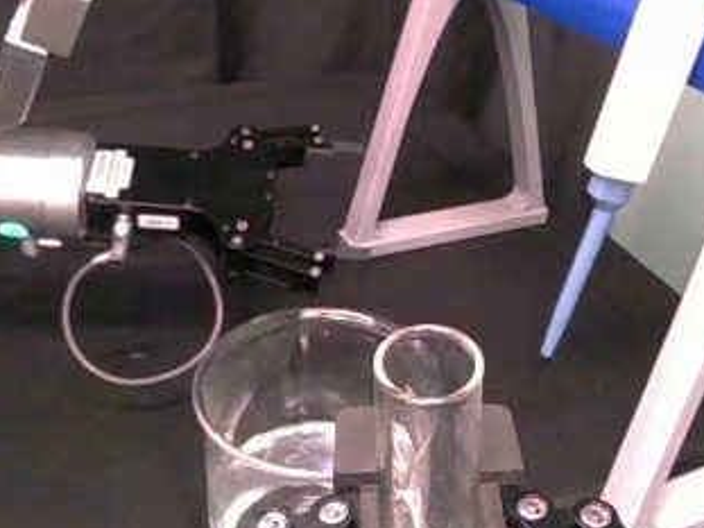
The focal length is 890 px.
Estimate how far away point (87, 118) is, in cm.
84.2
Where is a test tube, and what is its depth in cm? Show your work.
Position in the image: (426, 363)
Endpoints: (381, 470), (478, 470)
Size in pixels = 478 - 381 = 97 px
Physical size ≈ 1.5 cm
Depth = focal length * physical size / size in pixels = 890 * 1.5 / 97 = 13.8 cm
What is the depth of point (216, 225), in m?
0.46
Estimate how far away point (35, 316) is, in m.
0.56
